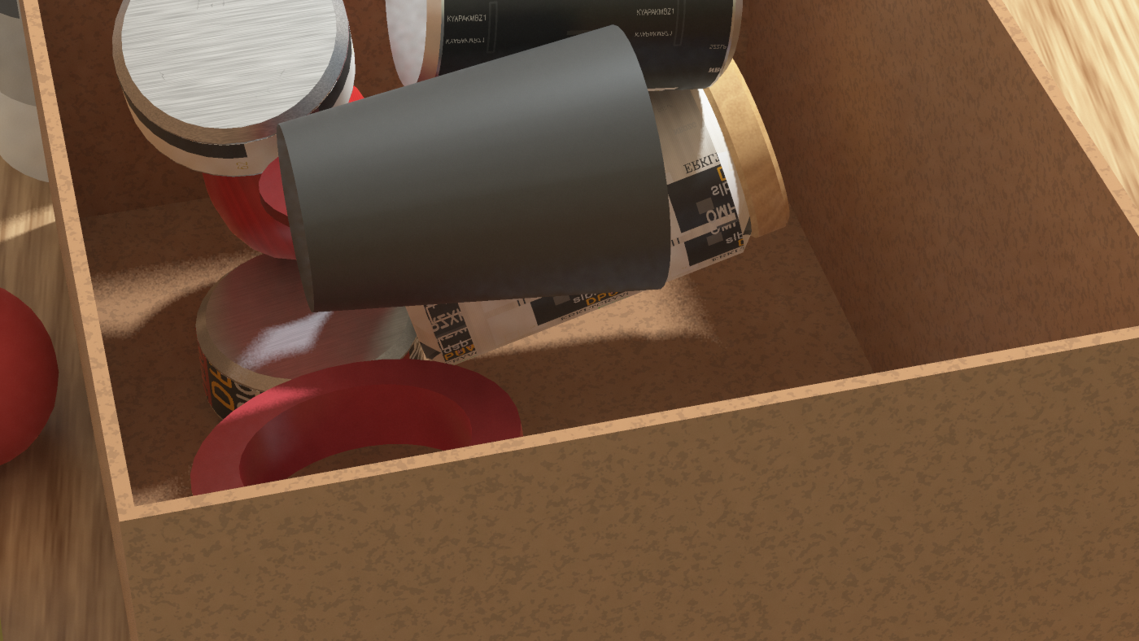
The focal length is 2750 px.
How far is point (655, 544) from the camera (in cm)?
75.5
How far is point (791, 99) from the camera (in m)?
1.108
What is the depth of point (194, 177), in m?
1.133
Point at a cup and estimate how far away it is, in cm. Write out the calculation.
Location: (483, 184)
Endpoints: (288, 220), (661, 152)
Size in the image = sqrt((661 - 288)^2 + (220 - 152)^2) = 379 px
Physical size ≈ 12.0 cm
Depth = focal length * physical size / size in the image = 2750 * 12.0 / 379 = 87.1 cm
